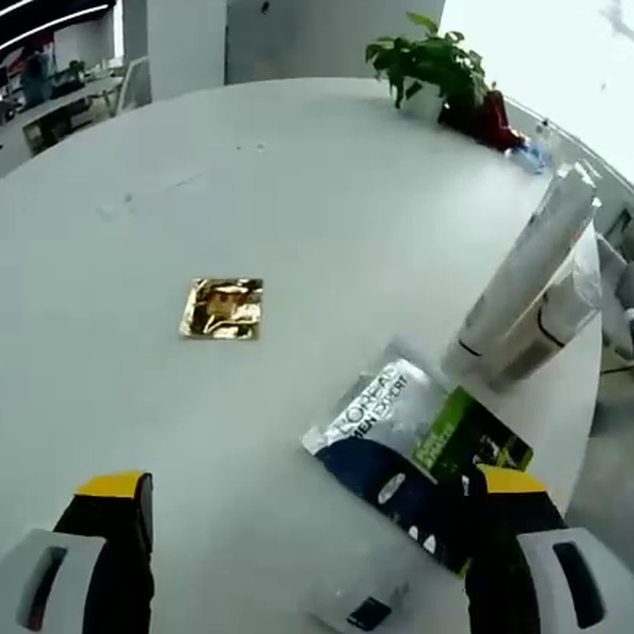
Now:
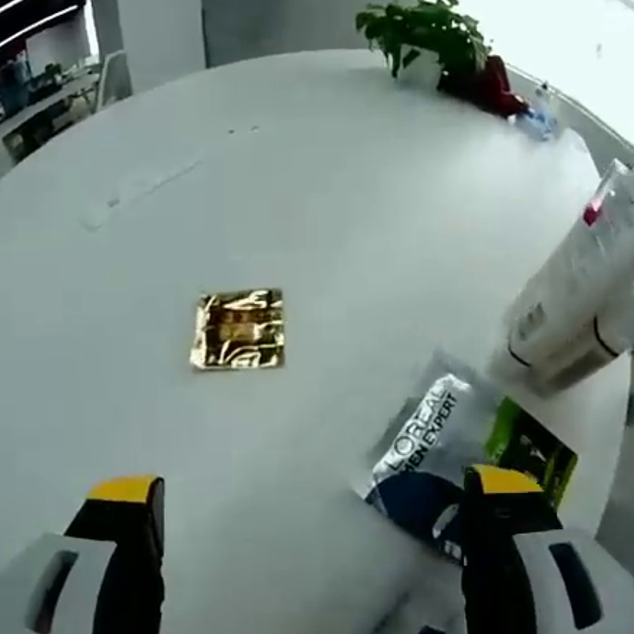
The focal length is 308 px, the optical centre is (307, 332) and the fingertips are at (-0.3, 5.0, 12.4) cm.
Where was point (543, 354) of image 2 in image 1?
[491, 344]
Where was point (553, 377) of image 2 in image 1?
[503, 368]
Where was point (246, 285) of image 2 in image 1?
[233, 275]
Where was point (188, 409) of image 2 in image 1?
[170, 375]
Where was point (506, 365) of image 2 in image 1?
[460, 357]
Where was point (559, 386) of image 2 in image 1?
[511, 377]
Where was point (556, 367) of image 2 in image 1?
[505, 357]
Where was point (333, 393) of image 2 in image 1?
[296, 365]
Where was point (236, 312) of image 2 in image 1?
[223, 293]
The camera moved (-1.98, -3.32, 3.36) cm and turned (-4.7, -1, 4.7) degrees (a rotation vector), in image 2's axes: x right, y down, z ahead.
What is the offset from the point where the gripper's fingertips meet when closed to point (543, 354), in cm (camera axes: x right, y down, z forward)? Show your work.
Same point in image 1: (491, 344)
Lens distortion: too large to triangulate
Estimated depth ≈ 15.7 cm
Right of the camera ≈ 15.4 cm
Down from the camera ≈ 1.4 cm
Offset = (right, down, depth) - fingertips = (15.4, 1.4, 15.7) - (-0.3, 5.0, 12.4) = (15.7, -3.6, 3.3) cm
Would the fingertips close on that exact spot? no
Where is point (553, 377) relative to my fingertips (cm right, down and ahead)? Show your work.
Same point in image 1: (503, 368)
Lens distortion: too large to triangulate
Estimated depth ≈ 16.9 cm
Right of the camera ≈ 17.9 cm
Down from the camera ≈ 3.3 cm
Offset = (right, down, depth) - fingertips = (17.9, 3.3, 16.9) - (-0.3, 5.0, 12.4) = (18.2, -1.7, 4.5) cm
Would the fingertips close on that exact spot? no
